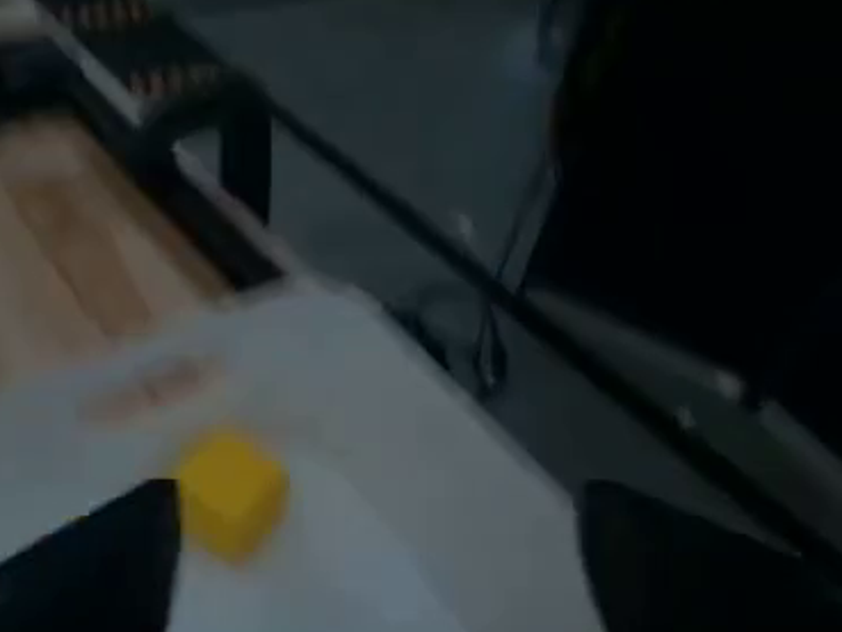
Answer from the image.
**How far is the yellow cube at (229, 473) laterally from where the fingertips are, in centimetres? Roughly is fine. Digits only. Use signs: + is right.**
-4

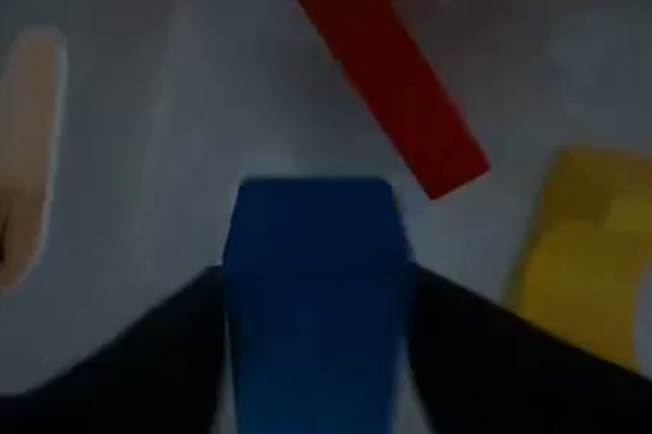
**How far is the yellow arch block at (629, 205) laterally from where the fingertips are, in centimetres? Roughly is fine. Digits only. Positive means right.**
8

